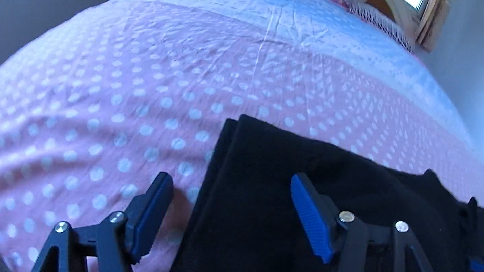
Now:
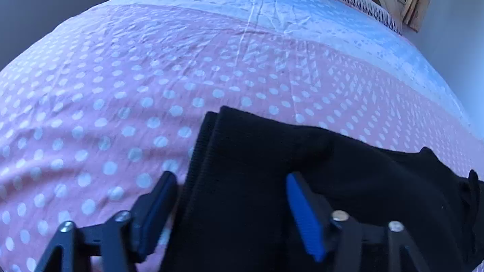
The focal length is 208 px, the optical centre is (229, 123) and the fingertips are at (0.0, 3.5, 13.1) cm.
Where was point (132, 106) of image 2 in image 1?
[151, 105]
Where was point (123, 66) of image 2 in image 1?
[143, 63]
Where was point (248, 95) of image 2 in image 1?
[265, 105]
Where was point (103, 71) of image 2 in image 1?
[122, 67]
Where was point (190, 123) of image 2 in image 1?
[208, 128]
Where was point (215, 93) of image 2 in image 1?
[234, 100]
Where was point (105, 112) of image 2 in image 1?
[123, 108]
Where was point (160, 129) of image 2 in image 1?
[178, 131]
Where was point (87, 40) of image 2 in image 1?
[106, 33]
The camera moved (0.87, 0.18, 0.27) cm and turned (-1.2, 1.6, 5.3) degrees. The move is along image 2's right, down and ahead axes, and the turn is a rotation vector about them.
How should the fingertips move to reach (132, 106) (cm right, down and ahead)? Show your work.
Match in image 1: (151, 105)
Lens distortion: too large to triangulate
Estimated depth: about 14.6 cm
Right of the camera: about -7.4 cm
Down from the camera: about -1.3 cm
Offset = (right, down, depth) - fingertips = (-7.4, -1.3, 14.6) - (0.0, 3.5, 13.1) = (-7.4, -4.8, 1.5) cm
Between the fingers? no
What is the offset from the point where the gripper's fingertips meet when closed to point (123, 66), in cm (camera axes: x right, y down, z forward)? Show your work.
Match in image 1: (143, 63)
Lens distortion: too large to triangulate
Estimated depth: about 17.8 cm
Right of the camera: about -10.3 cm
Down from the camera: about -5.6 cm
Offset = (right, down, depth) - fingertips = (-10.3, -5.6, 17.8) - (0.0, 3.5, 13.1) = (-10.3, -9.1, 4.7) cm
Between the fingers? no
